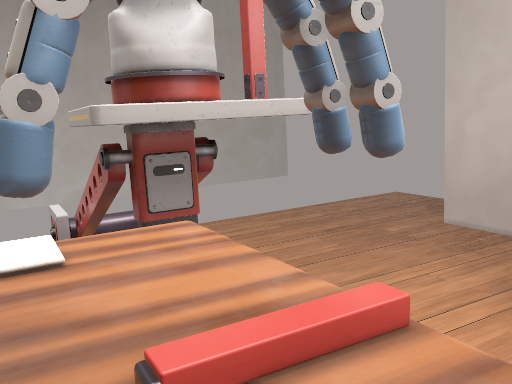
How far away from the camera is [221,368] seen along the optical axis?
19.1cm

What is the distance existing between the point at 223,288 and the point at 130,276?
0.08m

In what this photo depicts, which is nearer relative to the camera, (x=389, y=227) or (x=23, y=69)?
(x=23, y=69)

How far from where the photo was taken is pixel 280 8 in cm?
22.1

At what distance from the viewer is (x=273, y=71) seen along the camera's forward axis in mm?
6716

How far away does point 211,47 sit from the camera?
687mm

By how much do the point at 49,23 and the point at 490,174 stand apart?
11.585ft

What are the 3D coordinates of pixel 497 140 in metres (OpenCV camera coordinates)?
(1.606, -0.342, 3.182)

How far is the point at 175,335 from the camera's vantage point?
0.25 meters

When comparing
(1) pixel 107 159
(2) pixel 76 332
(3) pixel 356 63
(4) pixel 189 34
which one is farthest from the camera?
(1) pixel 107 159

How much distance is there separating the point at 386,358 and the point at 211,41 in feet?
1.87

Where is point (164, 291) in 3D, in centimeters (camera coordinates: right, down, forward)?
(-6.0, 6.5, 31.2)

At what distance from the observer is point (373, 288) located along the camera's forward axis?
0.819ft

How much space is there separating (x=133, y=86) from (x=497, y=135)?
3.10 meters

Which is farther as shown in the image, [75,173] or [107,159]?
[75,173]

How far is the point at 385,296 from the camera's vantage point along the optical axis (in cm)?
23.8

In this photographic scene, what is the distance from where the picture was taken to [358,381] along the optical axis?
19.5 cm

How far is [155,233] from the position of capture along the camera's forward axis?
476 millimetres

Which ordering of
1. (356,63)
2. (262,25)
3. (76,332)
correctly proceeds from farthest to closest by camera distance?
(262,25) → (76,332) → (356,63)

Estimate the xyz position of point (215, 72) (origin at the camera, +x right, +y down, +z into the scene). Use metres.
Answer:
(-0.057, -0.168, 0.674)

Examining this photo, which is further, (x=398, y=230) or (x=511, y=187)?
(x=398, y=230)

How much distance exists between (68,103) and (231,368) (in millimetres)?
5802

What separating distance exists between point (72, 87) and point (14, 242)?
5520mm
